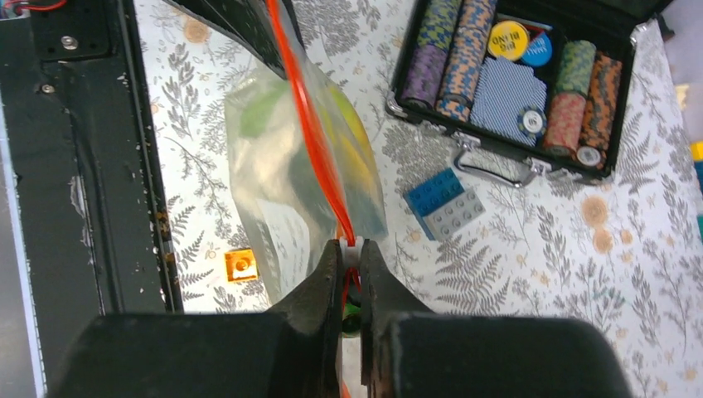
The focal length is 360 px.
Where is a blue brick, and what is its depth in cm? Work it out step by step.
Position in the image: (440, 188)
Endpoints: (411, 208), (457, 179)
Size in pixels = √((457 − 411)² + (208 − 179)²) = 54 px
Physical size ≈ 6.7 cm
Distance = focal length × physical size ÷ size in pixels = 360 × 6.7 ÷ 54 = 44.7 cm
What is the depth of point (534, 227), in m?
0.456
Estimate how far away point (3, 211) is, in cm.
35.8
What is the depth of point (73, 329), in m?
0.357
